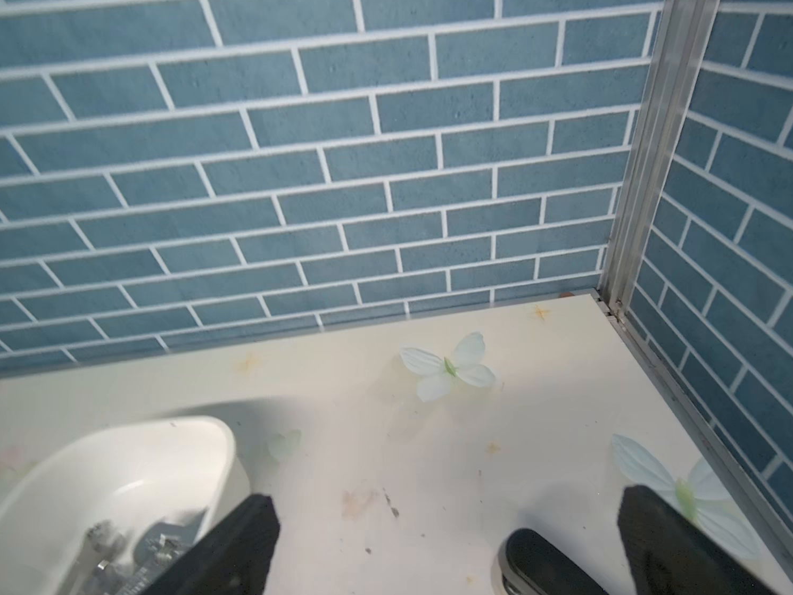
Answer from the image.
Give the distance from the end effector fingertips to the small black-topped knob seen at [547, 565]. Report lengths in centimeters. 17.2 cm
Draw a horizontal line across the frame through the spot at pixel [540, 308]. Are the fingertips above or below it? below
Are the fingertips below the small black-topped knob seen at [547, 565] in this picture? no
